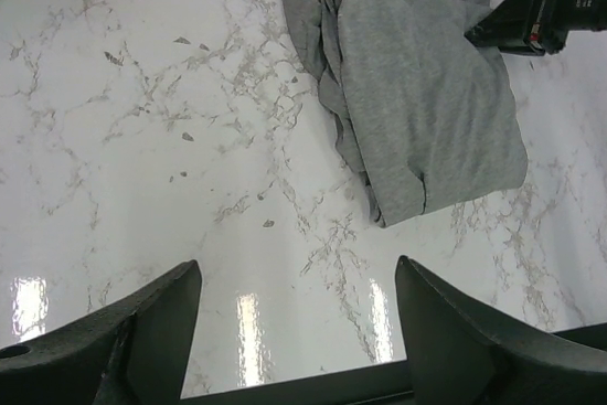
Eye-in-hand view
<question>Compute the distance between the fingertips and the grey cloth at pixel (421, 100). No need to be exact.</question>
<answer>37 centimeters.</answer>
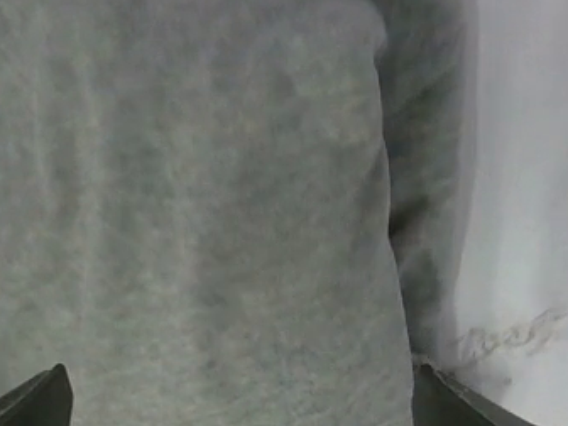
<question>Compute the distance between the fingertips and the grey cloth at pixel (129, 141). No need to be exact.</question>
<answer>8 centimeters.</answer>
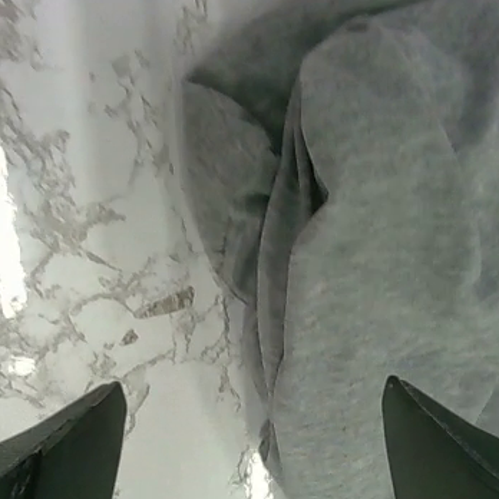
<question>Compute the distance between the fingertips and the grey cloth at pixel (448, 187). No need to be exact.</question>
<answer>10 centimeters.</answer>
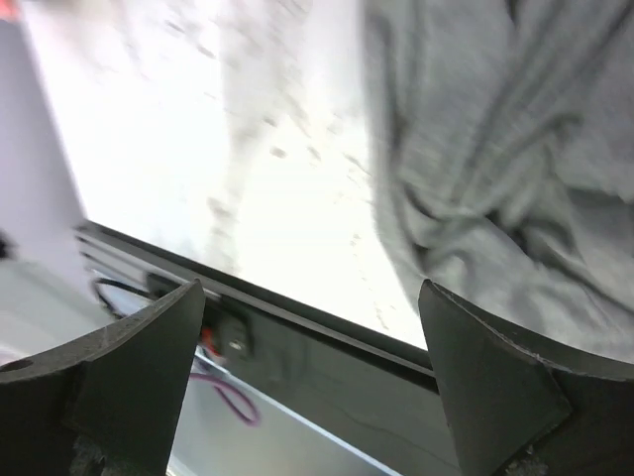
<question>Compute the distance between the fingertips and the grey cloth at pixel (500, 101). No need to be exact.</question>
<answer>15 centimeters.</answer>
